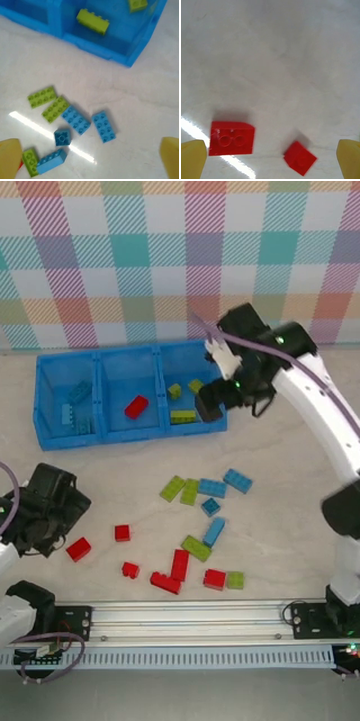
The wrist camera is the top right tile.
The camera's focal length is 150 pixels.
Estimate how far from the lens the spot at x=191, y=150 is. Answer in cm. I'd say 7.7 cm.
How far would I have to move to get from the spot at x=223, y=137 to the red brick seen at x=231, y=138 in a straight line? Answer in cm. 0.9 cm
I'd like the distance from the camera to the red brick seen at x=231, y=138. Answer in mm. About 160 mm.
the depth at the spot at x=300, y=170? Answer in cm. That's 19.7 cm.
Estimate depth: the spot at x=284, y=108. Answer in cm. Looks like 20.2 cm.
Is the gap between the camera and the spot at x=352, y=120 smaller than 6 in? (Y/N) N
